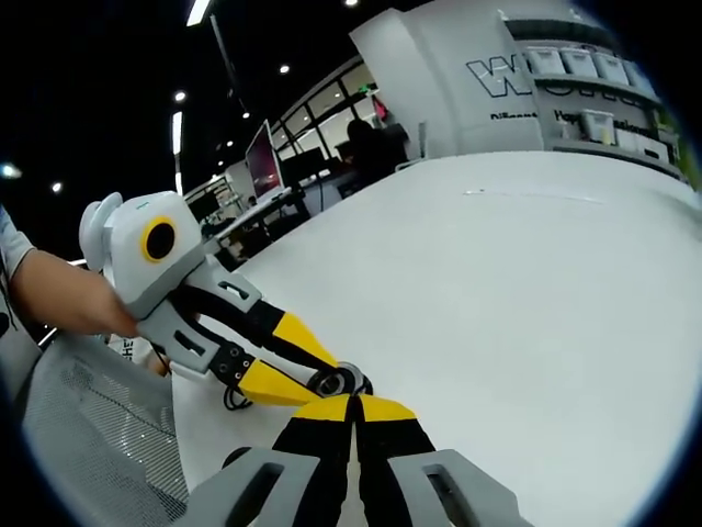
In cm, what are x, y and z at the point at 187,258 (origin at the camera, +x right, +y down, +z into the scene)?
(-11.3, -1.4, 12.8)

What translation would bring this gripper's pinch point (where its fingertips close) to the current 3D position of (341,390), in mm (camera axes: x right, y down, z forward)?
(-11, 4, 1)

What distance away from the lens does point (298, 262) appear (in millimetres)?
393

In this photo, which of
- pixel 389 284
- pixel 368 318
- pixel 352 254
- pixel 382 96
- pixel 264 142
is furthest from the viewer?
pixel 382 96

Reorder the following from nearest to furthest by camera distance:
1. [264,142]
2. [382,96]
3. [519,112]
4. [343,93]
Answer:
[264,142]
[519,112]
[382,96]
[343,93]

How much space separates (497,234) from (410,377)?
0.207 meters

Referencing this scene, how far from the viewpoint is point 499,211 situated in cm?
28.6

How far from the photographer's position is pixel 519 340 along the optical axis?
0.407 ft

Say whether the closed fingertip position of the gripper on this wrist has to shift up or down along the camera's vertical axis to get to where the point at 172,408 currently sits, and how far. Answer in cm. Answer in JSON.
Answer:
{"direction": "down", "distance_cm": 9.2}

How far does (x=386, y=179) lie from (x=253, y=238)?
2.371 metres

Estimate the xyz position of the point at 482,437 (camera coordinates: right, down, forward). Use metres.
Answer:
(0.067, 0.083, 0.087)

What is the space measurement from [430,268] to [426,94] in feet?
7.397

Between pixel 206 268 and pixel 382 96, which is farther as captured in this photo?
pixel 382 96

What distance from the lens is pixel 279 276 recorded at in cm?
37.8

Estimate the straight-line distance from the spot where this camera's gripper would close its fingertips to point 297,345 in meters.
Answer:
0.045

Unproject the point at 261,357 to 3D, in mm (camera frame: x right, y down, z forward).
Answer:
(-92, 79, 211)

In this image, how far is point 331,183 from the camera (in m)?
1.945

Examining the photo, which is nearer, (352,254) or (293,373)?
(293,373)

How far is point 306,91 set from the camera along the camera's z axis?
3.134 metres

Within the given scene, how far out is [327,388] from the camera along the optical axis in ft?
0.431

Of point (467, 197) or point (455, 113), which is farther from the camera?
point (455, 113)

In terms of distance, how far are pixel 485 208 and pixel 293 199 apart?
1.936 ft

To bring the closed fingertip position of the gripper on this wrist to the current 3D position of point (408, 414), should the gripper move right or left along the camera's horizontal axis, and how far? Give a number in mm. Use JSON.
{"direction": "right", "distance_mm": 18}

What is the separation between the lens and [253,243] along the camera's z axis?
2.770 meters

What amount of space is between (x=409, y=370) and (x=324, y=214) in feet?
1.942

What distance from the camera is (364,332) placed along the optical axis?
7.60 inches

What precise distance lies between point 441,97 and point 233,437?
2.404m
